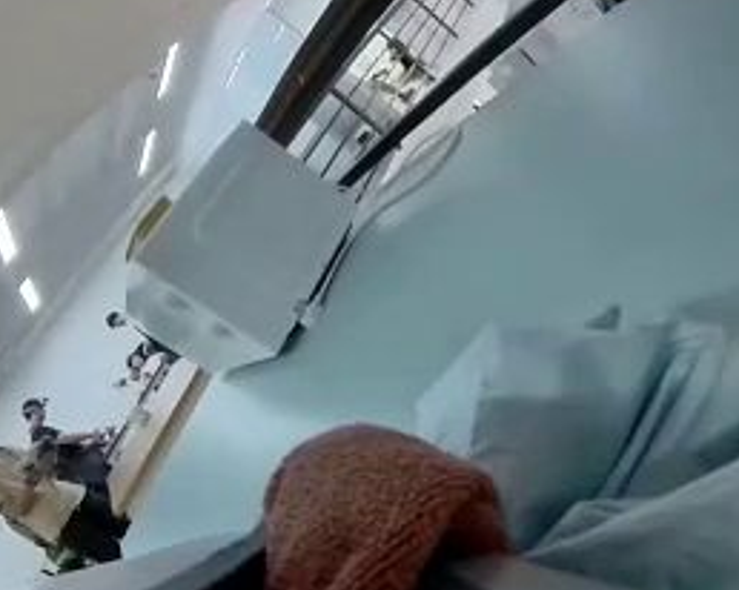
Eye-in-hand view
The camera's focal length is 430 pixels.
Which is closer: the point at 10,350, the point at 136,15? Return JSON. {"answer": "point at 136,15"}
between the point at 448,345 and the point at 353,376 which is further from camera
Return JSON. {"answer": "point at 353,376"}
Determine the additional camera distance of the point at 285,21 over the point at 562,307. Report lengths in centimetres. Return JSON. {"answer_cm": 466.4}
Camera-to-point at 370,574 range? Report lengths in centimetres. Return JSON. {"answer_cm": 7.2}
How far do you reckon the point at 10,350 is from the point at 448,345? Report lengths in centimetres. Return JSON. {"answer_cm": 675.3}
